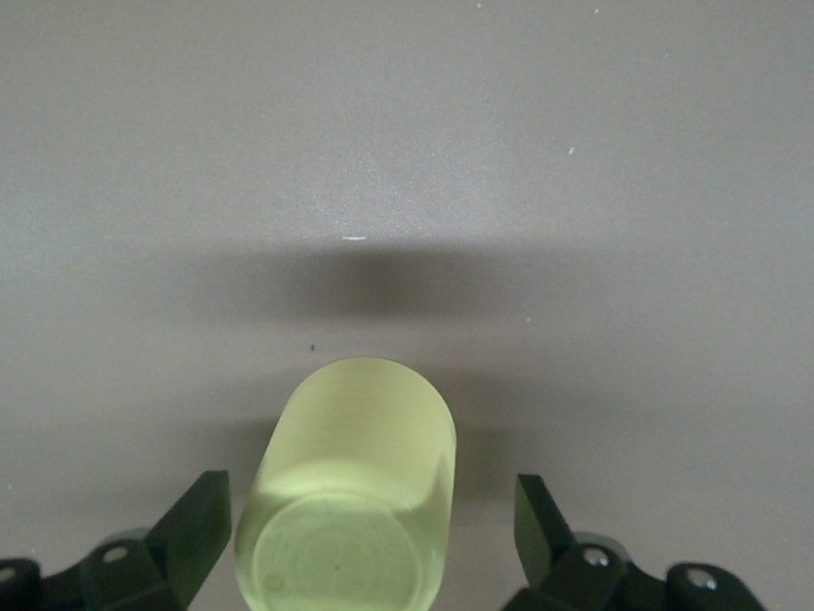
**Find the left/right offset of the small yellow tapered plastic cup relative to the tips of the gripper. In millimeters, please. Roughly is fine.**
left: 6

